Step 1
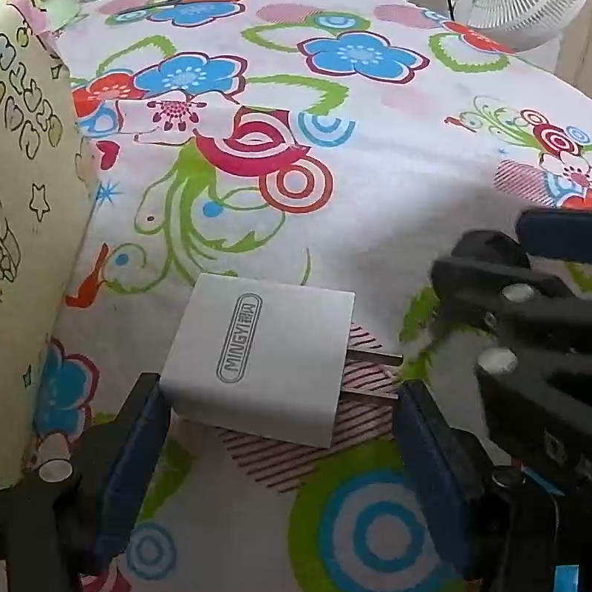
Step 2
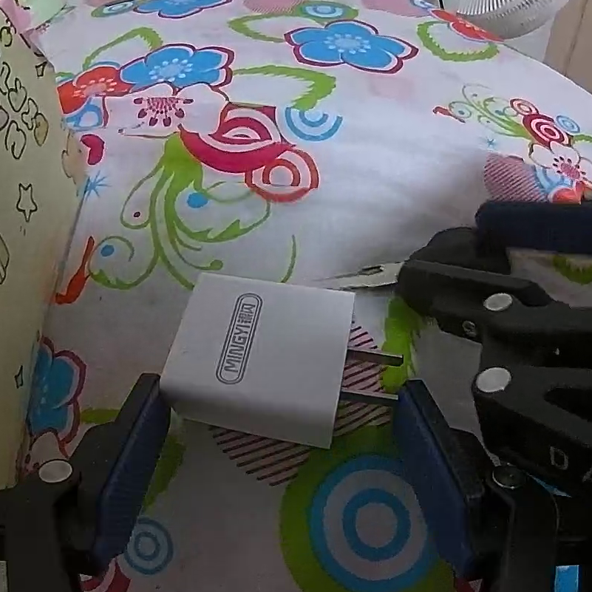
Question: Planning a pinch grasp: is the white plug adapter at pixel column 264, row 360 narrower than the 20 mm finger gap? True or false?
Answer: False

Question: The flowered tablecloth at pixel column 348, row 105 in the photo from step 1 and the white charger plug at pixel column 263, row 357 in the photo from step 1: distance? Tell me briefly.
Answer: 162 mm

